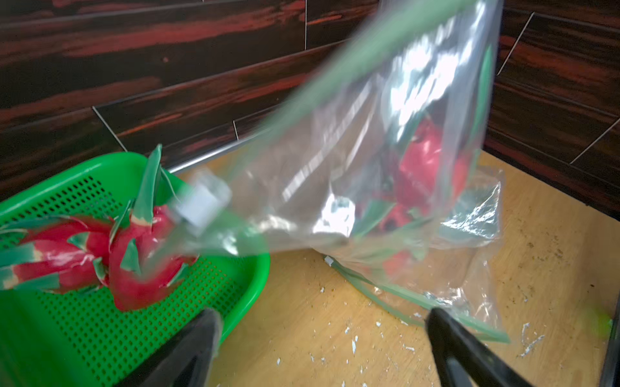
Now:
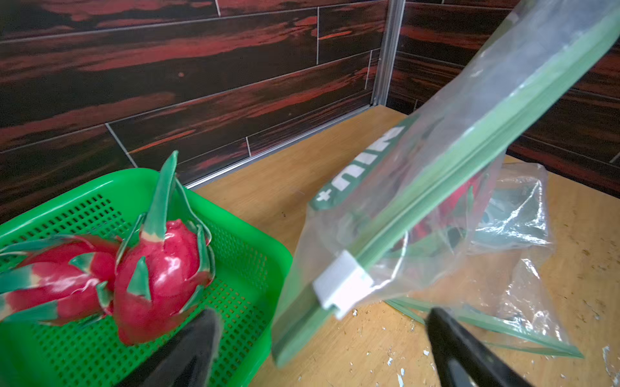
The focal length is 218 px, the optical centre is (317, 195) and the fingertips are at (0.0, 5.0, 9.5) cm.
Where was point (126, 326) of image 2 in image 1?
[121, 296]
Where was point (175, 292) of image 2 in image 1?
[162, 268]
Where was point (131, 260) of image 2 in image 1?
[123, 240]
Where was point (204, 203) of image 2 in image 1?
[189, 189]
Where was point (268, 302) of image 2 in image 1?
[246, 278]
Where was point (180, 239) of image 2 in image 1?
[167, 223]
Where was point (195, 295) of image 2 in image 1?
[181, 271]
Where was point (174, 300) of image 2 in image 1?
[162, 275]
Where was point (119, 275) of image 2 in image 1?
[113, 253]
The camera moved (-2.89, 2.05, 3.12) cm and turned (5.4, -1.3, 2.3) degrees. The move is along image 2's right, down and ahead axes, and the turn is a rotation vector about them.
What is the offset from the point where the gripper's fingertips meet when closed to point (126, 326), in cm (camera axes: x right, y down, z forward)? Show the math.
In image 1: (121, 296)
Lens distortion: small
Without the rotation = (121, 296) rotated by (-5.4, 1.3, -2.3) degrees = (125, 328)
Parallax in y = 328 − 326 = 2 px, too small to triangulate
Depth by eye ≈ 21.2 cm
Right of the camera ≈ -18.7 cm
Down from the camera ≈ 12.0 cm
From the fingertips = (right, down, depth) − fingertips = (-18.7, 12.0, 21.2) − (0.0, 5.0, 9.5) = (-18.7, 7.0, 11.7) cm
Would closing now pinch that exact spot? no
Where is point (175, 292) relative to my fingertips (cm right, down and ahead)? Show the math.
In image 1: (162, 268)
Lens distortion: small
Without the rotation = (162, 268) rotated by (-5.4, 1.3, -2.3) degrees = (167, 297)
Parallax in x = 167 − 175 = -8 px, too small to triangulate
Depth by eye ≈ 22.9 cm
Right of the camera ≈ -15.1 cm
Down from the camera ≈ 9.5 cm
From the fingertips = (right, down, depth) − fingertips = (-15.1, 9.5, 22.9) − (0.0, 5.0, 9.5) = (-15.1, 4.5, 13.4) cm
Would closing now pinch that exact spot? no
